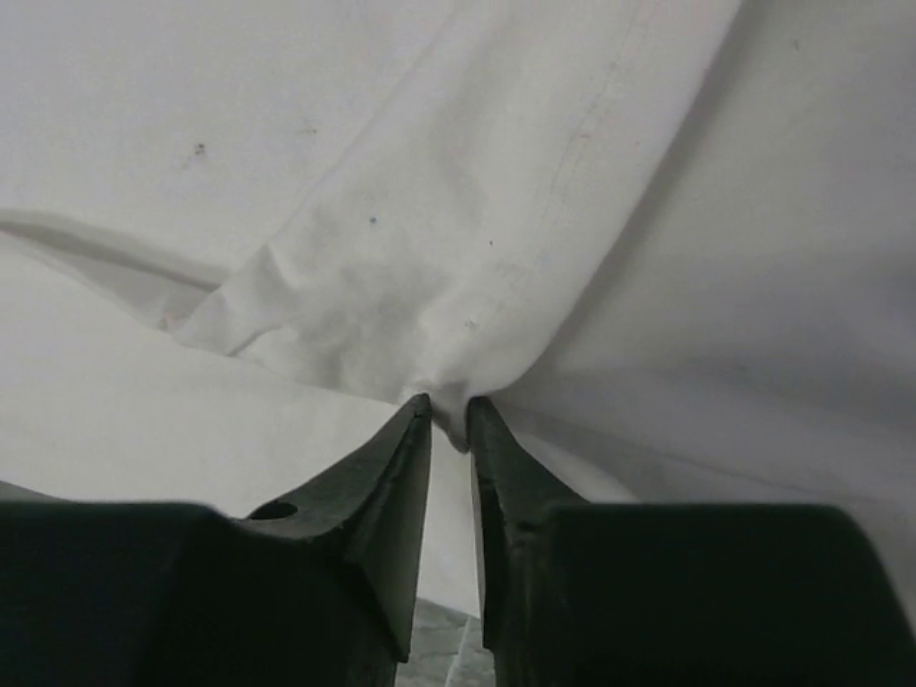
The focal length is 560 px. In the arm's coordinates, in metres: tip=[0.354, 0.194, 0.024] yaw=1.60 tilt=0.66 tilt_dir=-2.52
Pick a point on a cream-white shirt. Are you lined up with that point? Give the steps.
Cream-white shirt: pixel (451, 408)
Spot straight below the gripper: (454, 405)
Offset right in the picture ~ -0.001 m
Offset up in the picture ~ -0.002 m
Picture right, in the arm's axes = (cos(yaw), sin(yaw)) = (cos(1.60), sin(1.60)) = (-0.029, 1.000)
Picture up, in the arm's axes = (-sin(yaw), cos(yaw)) = (-1.000, -0.029)
Move = offset right * picture right + offset up * picture up = -0.001 * (-0.029, 1.000) + (-0.002) * (-1.000, -0.029) = (0.002, -0.001) m
Goal = tip + move = (0.354, 0.194) + (0.002, -0.001) = (0.356, 0.193) m
Distance to move = sqrt(0.002**2 + (-0.001)**2) = 0.002 m
Lined up (within 0.02 m)? 0.002 < 0.02, so yes
